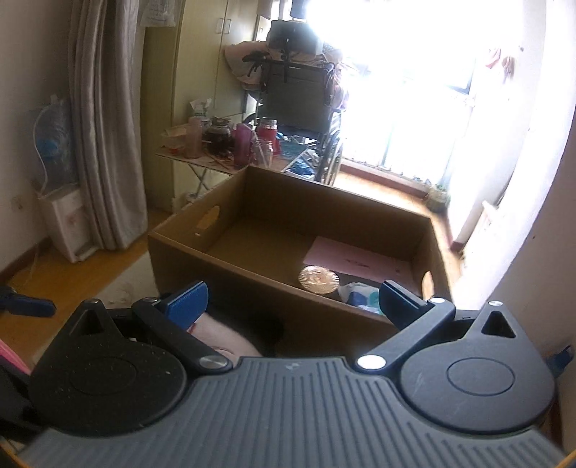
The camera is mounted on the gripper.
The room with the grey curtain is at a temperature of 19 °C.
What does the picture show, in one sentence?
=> It shows a two-fingered black gripper in front of an open cardboard box holding a few items, in a sunlit, messy room.
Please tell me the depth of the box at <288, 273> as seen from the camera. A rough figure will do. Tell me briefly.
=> From the viewpoint of this photo, the box at <288, 273> is 0.5 m away.
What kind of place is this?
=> A cluttered room in a home
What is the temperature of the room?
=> 19 °C
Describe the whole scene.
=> An open cardboard box with a few items inside sits in the middle of a bright, cluttered room, with the dark gripper fingers in front of it. Behind it, a small table holds jars and other odds and ends, next to a dark stand with things piled on top. A grey curtain hangs on the left, and strong light comes in through the window at the back.
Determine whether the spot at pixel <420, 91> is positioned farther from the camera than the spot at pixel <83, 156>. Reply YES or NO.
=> YES
